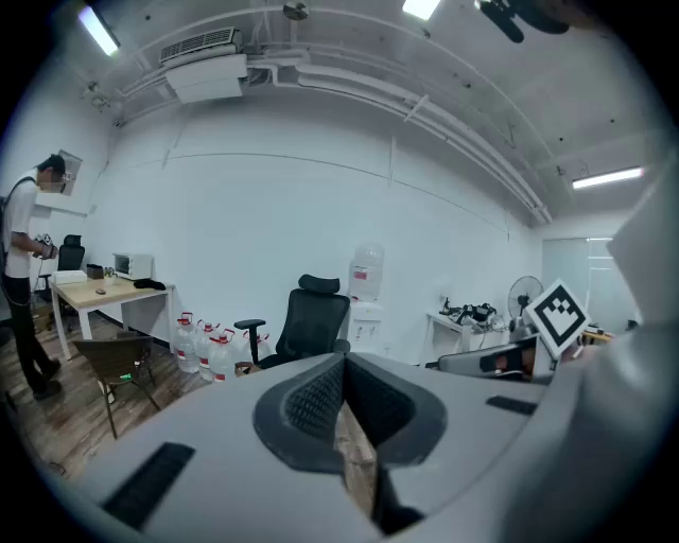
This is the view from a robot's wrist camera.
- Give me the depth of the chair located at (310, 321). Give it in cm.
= 122.0
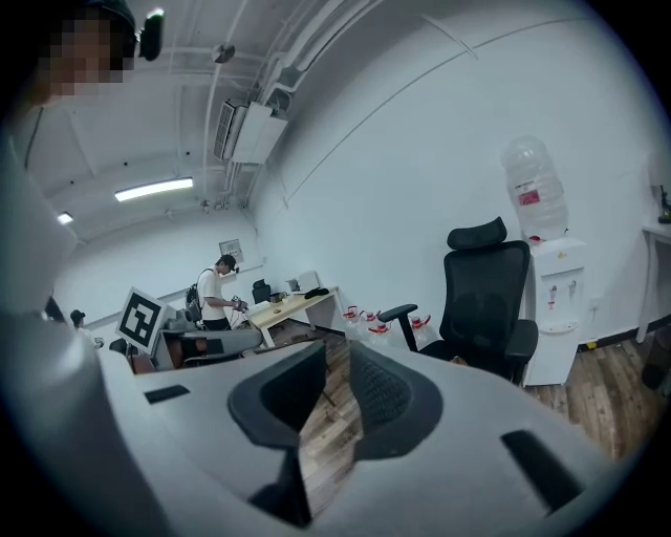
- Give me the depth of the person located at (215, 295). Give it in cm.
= 162.0
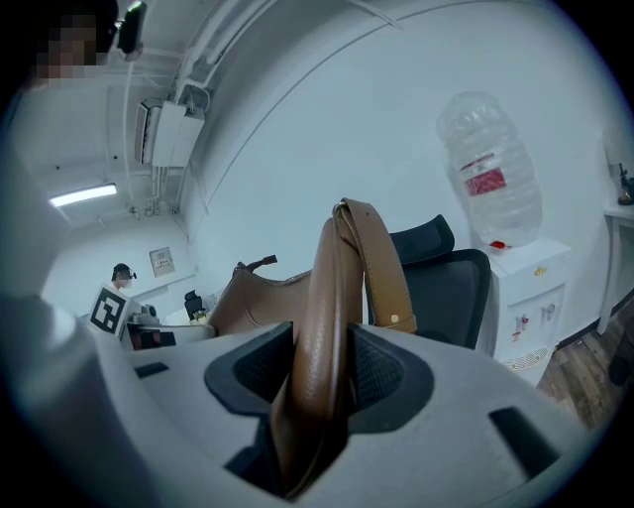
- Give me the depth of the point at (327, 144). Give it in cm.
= 71.1
